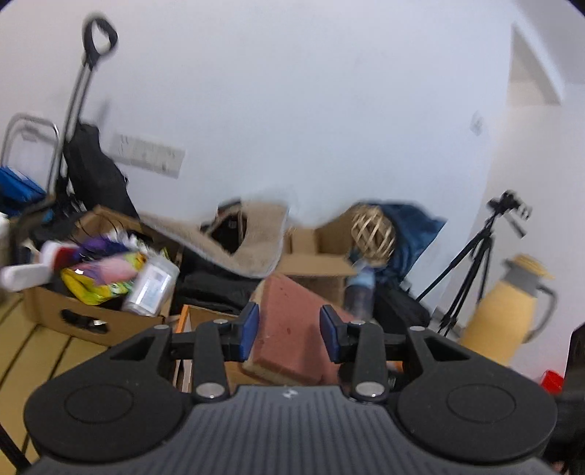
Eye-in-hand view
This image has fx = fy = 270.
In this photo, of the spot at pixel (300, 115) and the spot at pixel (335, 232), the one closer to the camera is the spot at pixel (335, 232).
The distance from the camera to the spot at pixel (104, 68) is 58.6 cm.
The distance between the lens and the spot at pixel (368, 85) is 84.2 cm.
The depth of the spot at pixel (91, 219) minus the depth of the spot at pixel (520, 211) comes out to -46.1 cm.
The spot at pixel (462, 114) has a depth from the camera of 98.4 cm.
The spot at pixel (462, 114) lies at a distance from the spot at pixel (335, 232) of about 93.0 cm.
